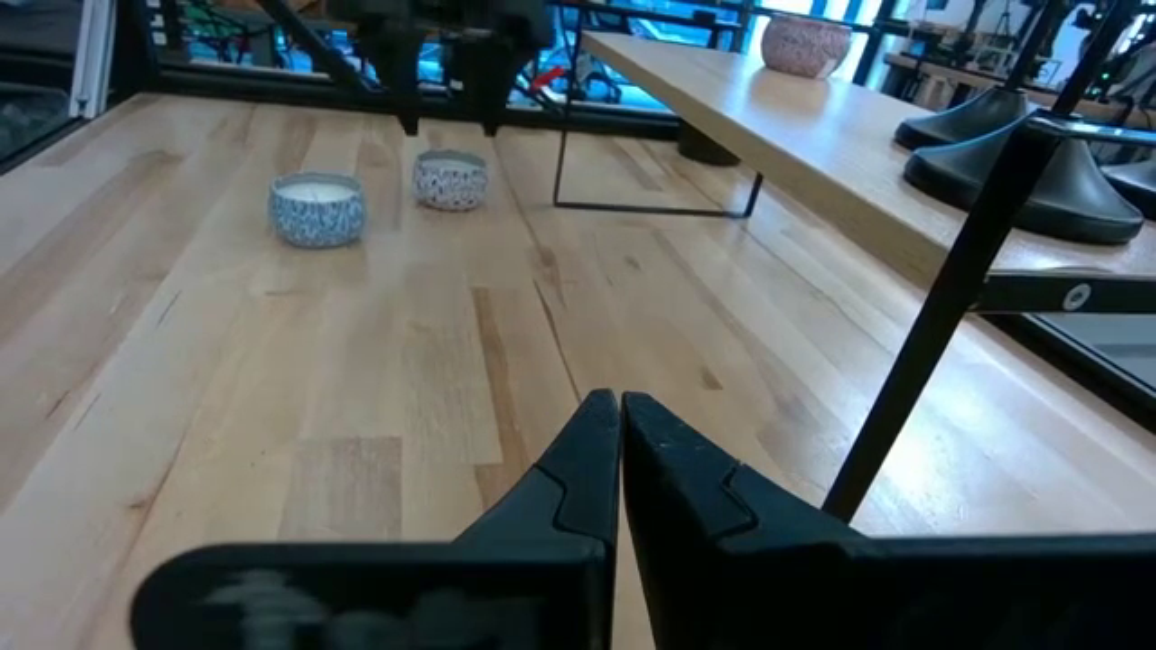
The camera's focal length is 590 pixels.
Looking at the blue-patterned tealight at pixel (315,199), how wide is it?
2.3 in
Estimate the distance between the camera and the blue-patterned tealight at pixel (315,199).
14.9 in
